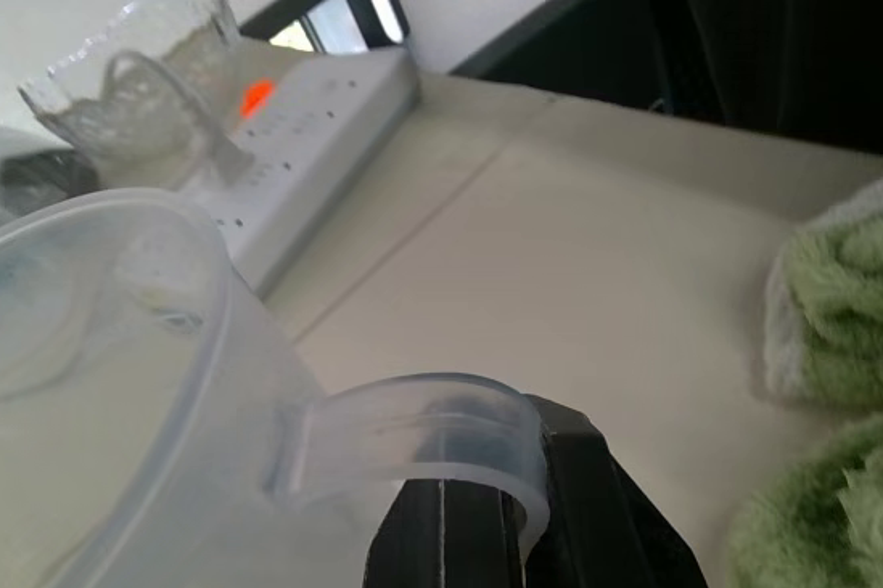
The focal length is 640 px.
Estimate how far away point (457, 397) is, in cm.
7.6
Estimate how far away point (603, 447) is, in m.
0.074
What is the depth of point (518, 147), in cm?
31.6
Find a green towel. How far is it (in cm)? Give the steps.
Position in the image: (846, 341)
Endpoints: (847, 201), (847, 405)
Size in pixels = 405 − 201 = 204 px
Actual size ≈ 5.4 cm
Distance = focal length × actual size / size in pixels = 640 × 5.4 / 204 = 16.9 cm
